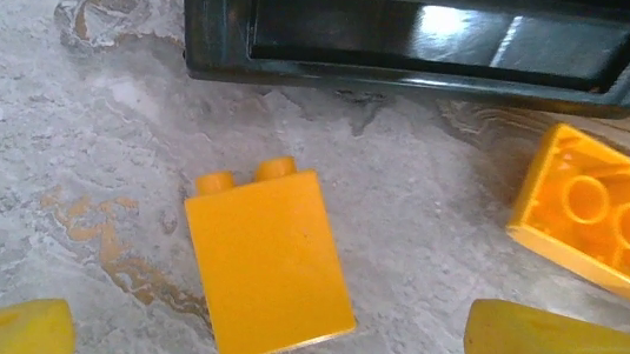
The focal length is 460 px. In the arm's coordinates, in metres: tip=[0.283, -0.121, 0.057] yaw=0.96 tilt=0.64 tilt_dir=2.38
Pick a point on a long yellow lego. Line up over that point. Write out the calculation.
Long yellow lego: pixel (276, 293)
Where the gripper would land: (263, 315)
Gap right in the picture ≈ 0.002 m
Gap up in the picture ≈ 0.005 m
Picture right, in the arm's axes = (cos(yaw), sin(yaw)) = (cos(0.96), sin(0.96)) = (0.574, 0.819)
Picture up, in the arm's axes = (-sin(yaw), cos(yaw)) = (-0.819, 0.574)
Move = gap right × picture right + gap up × picture up = 0.002 × (0.574, 0.819) + 0.005 × (-0.819, 0.574) = (-0.003, 0.005) m
Goal = tip + move = (0.283, -0.121) + (-0.003, 0.005) = (0.280, -0.116) m
Distance to move = √((-0.003)² + 0.005²) = 0.006 m
Lined up already (within 0.02 m)? 0.006 < 0.02, so yes
